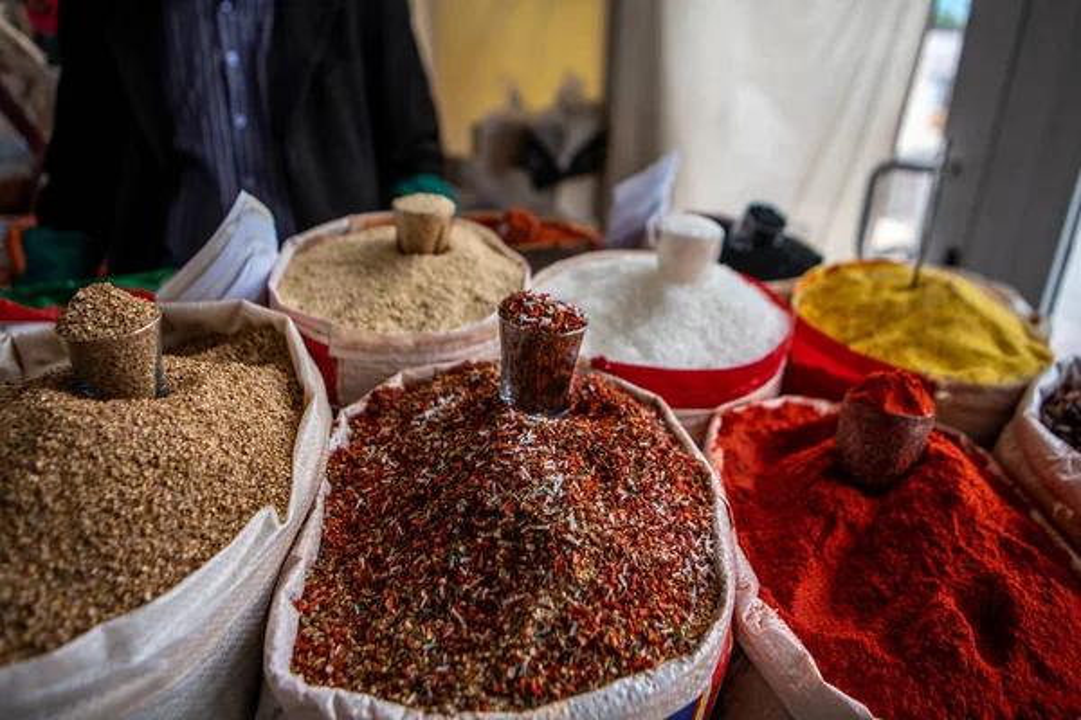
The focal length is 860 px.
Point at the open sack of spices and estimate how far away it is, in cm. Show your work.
Location: (508, 549)
Edge pixels: (274, 603), (717, 499)
Size in the image = √((717 - 274)² + (603 - 499)²) = 455 px
Physical size ≈ 36.4 cm
Depth = focal length × physical size / size in the image = 860 × 36.4 / 455 = 68.8 cm
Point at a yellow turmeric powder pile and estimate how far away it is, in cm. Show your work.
Location: (921, 323)
Edge pixels: (802, 290), (1051, 359)
Size in the image = √((1051 - 802)² + (359 - 290)²) = 258 px
Physical size ≈ 31.6 cm
Depth = focal length × physical size / size in the image = 860 × 31.6 / 258 = 105.3 cm
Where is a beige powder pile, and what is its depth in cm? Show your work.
Location: (400, 283)
Edge pixels: (281, 283), (523, 281)
Size in the image = √((523 - 281)² + (283 - 281)²) = 242 px
Physical size ≈ 26.9 cm
Depth = focal length × physical size / size in the image = 860 × 26.9 / 242 = 95.6 cm
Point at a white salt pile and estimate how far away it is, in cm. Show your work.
Location: (669, 314)
Edge pixels: (537, 288), (786, 335)
Size in the image = √((786 - 537)² + (335 - 288)²) = 253 px
Physical size ≈ 29.2 cm
Depth = focal length × physical size / size in the image = 860 × 29.2 / 253 = 99.3 cm
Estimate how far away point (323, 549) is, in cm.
71.6
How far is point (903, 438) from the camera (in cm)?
81.4
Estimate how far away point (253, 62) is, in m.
1.252
